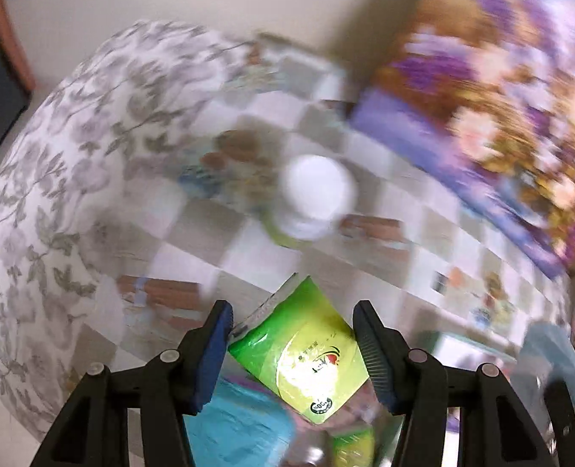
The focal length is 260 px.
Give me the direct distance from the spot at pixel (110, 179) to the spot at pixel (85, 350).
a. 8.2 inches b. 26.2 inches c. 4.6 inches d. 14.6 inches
a. 8.2 inches

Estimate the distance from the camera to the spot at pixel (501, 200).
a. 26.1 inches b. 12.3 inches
b. 12.3 inches

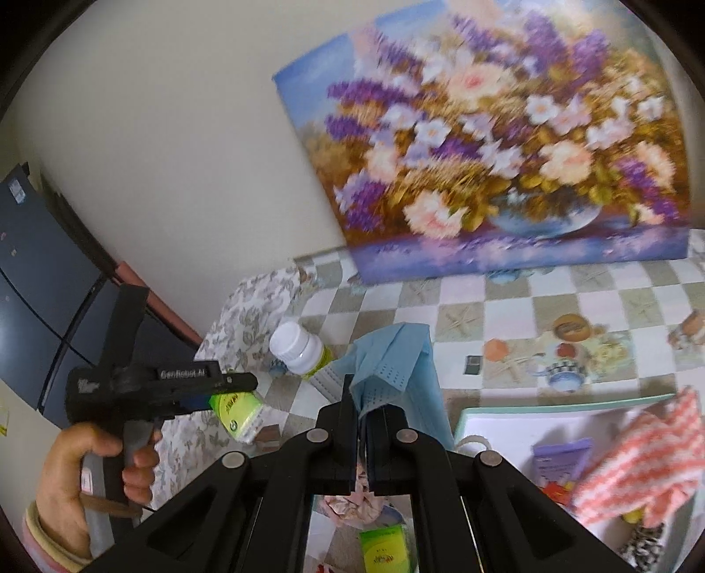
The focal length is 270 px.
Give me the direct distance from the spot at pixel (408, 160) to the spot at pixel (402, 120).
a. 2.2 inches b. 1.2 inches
a. 2.2 inches

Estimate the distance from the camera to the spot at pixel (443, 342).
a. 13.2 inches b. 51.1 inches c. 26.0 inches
a. 13.2 inches

